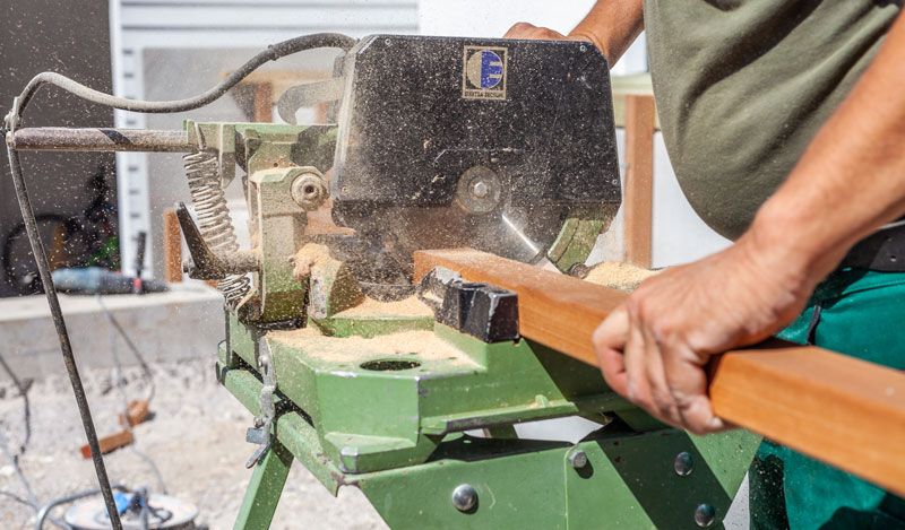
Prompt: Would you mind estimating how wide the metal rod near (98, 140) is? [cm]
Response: About 2.5 centimeters.

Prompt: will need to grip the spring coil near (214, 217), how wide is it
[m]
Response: Around 0.041 meters, I'd say.

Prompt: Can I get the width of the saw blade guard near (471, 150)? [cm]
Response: It's about 33.6 centimeters across.

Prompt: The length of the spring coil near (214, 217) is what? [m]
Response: That's around 0.200 meters.

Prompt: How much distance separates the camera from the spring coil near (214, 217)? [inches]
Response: It's roughly 72.7 inches from the lens.

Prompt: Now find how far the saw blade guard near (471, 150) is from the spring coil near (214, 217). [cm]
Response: approx 36.5 centimeters

